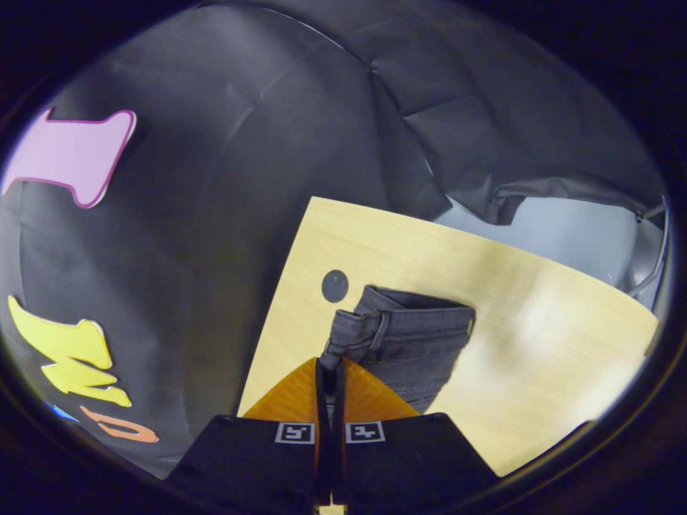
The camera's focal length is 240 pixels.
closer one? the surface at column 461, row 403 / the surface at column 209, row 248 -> surface at column 461, row 403
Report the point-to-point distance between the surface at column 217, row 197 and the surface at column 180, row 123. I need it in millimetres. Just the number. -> 165
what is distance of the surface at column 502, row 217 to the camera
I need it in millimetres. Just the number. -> 804
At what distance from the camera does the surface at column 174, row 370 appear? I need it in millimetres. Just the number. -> 345
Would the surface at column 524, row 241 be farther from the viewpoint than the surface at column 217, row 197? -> Yes
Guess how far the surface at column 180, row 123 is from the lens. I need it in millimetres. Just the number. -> 225
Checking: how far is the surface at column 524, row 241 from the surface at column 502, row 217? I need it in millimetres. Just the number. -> 153
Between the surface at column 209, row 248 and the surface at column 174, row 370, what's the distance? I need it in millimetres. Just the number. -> 332
